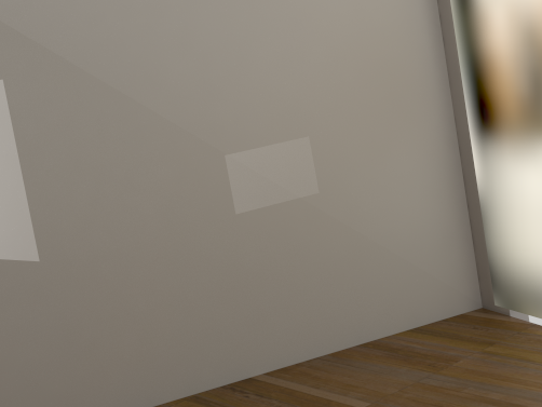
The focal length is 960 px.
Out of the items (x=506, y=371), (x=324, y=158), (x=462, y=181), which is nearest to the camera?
(x=506, y=371)

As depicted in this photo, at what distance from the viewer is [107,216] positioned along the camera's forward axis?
4.53 metres

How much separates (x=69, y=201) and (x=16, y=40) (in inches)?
30.3

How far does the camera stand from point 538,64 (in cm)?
443

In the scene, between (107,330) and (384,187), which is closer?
(107,330)

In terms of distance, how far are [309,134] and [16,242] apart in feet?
5.02

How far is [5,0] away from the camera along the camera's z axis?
4.27 m

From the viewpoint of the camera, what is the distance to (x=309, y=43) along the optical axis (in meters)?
4.85

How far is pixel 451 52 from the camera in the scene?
510 cm

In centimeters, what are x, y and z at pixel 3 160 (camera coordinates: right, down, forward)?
(-120, -20, 432)

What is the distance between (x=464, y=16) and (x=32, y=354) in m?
2.69

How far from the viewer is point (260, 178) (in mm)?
4803

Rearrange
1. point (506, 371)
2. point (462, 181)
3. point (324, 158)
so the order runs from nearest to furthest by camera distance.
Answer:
point (506, 371)
point (324, 158)
point (462, 181)

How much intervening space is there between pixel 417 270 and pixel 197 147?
141 cm

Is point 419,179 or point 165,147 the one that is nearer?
point 165,147

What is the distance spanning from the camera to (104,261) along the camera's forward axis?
179 inches

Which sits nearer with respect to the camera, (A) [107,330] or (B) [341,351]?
(A) [107,330]

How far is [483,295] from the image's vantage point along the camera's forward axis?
5.34 metres

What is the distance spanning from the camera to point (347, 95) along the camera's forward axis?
4952mm

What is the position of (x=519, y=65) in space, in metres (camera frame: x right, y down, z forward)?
(1.20, -0.66, 4.55)

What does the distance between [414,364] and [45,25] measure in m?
2.35

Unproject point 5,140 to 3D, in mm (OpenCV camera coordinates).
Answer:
(-1191, -283, 4322)

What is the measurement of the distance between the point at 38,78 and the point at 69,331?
3.86 ft
